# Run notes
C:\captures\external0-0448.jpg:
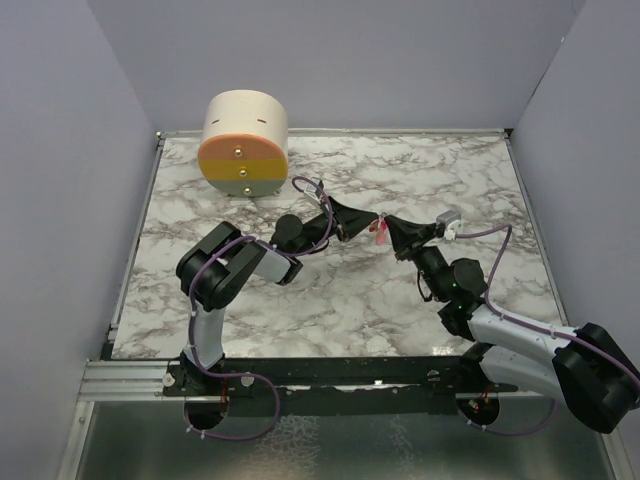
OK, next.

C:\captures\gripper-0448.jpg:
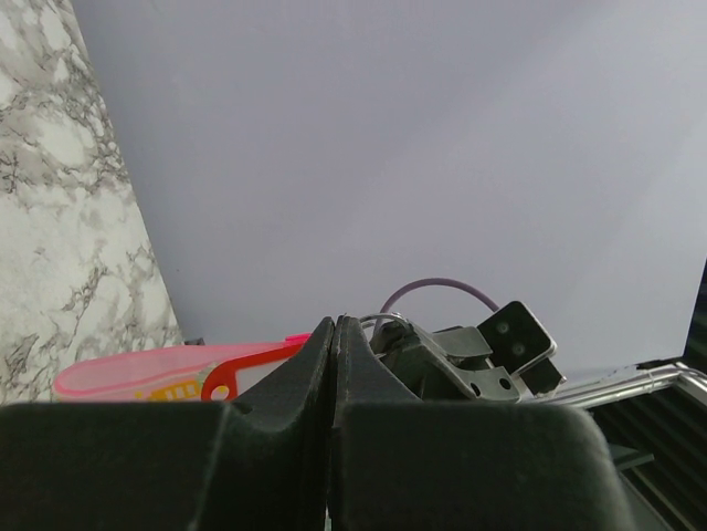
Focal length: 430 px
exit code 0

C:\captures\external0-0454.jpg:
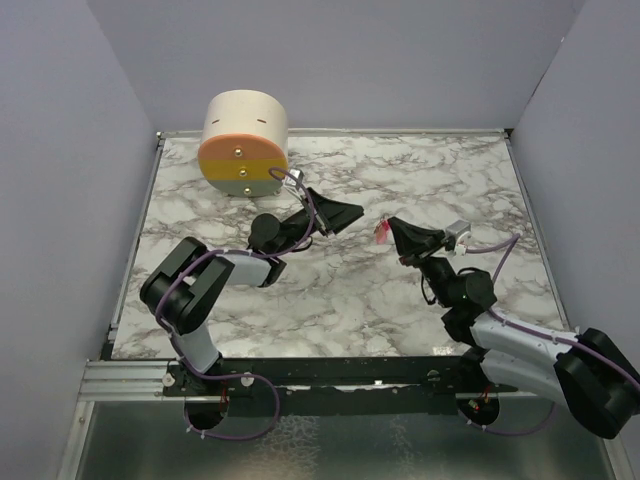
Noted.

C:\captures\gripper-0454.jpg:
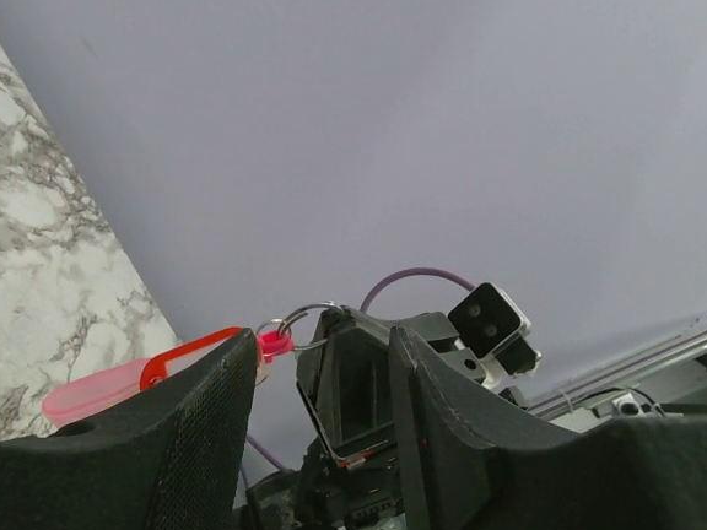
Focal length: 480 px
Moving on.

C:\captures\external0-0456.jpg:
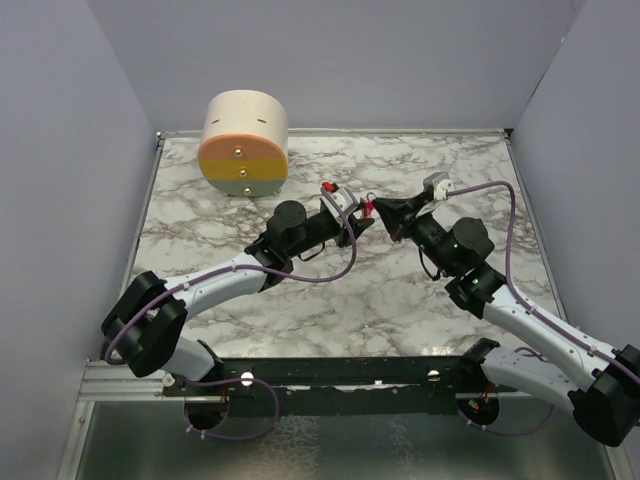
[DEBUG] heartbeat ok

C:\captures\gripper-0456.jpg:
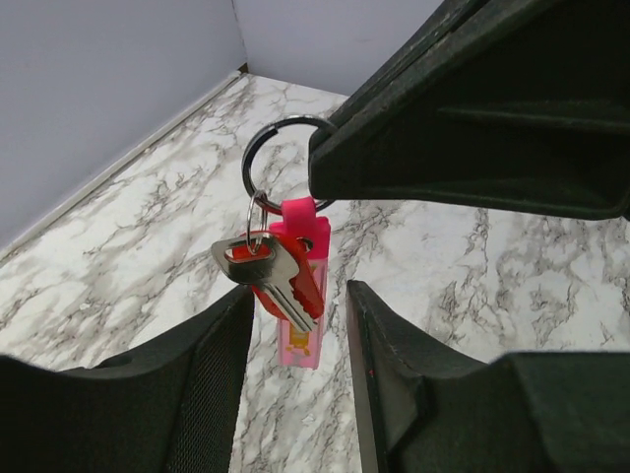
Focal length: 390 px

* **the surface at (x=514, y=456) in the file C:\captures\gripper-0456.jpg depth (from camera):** 30 mm
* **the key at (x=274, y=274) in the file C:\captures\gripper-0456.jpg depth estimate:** 116 mm
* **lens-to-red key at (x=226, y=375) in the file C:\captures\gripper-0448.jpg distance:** 162 mm
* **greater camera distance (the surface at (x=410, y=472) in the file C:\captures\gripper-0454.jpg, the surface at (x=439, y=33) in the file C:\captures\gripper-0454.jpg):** The surface at (x=439, y=33) in the file C:\captures\gripper-0454.jpg
